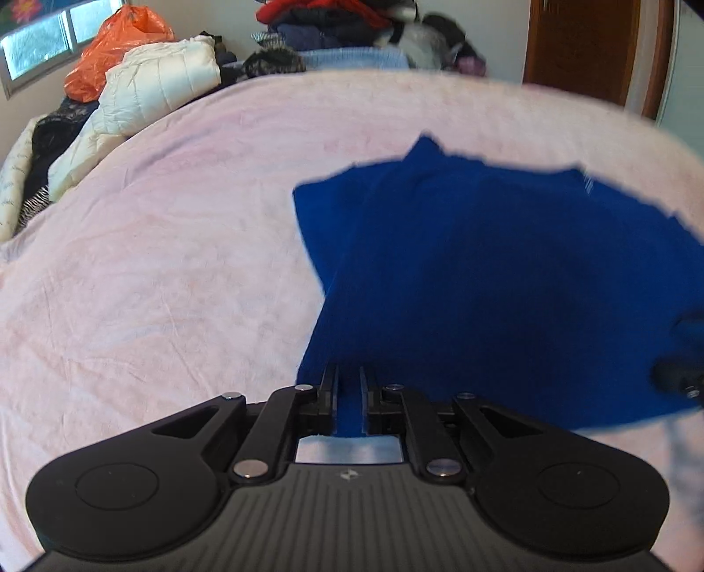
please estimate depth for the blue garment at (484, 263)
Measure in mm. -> 186
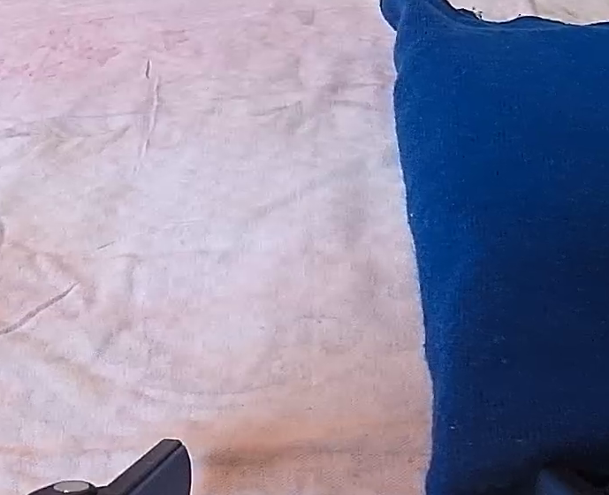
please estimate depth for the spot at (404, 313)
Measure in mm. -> 206
